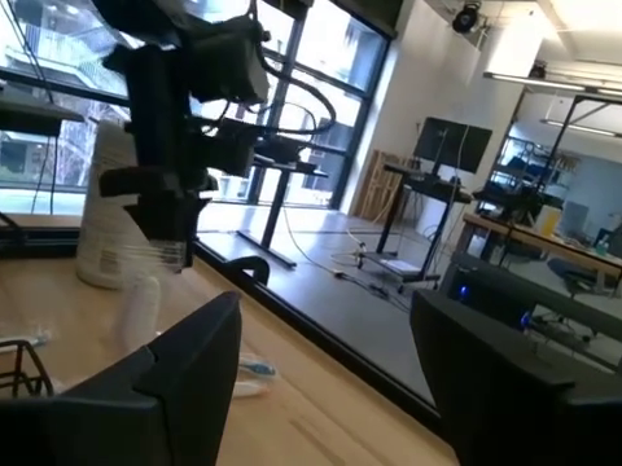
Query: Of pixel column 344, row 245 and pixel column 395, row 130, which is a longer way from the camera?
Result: Pixel column 395, row 130.
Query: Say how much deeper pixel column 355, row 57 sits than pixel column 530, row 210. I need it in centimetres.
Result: Approx. 163 cm.
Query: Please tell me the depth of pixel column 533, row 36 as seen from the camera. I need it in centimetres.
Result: Approx. 490 cm.
